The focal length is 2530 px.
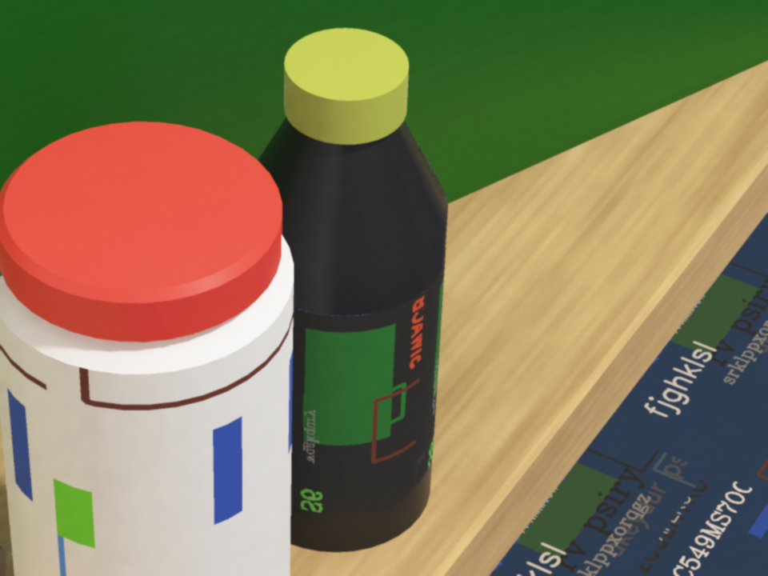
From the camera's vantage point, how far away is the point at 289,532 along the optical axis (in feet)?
2.055

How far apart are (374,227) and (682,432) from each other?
1114 mm

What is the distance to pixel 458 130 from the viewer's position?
2.563 feet

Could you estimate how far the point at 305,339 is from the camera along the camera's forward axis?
24.96 inches

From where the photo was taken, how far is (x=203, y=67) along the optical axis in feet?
2.288

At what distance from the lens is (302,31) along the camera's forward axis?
2.341 feet

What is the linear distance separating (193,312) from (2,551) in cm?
13.8

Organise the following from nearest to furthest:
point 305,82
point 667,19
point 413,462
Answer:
point 305,82
point 413,462
point 667,19

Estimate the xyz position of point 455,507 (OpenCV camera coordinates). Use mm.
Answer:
(20, 60, 696)

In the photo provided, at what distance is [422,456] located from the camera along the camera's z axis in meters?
0.677

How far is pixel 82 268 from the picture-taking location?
1.790 feet

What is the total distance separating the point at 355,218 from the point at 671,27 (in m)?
0.237

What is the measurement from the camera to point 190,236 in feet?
1.821

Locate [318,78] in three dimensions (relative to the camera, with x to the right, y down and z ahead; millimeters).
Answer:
(-16, -50, 605)

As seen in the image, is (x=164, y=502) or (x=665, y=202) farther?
(x=665, y=202)

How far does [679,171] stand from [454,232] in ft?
0.265

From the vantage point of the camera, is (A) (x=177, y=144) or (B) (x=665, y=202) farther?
(B) (x=665, y=202)
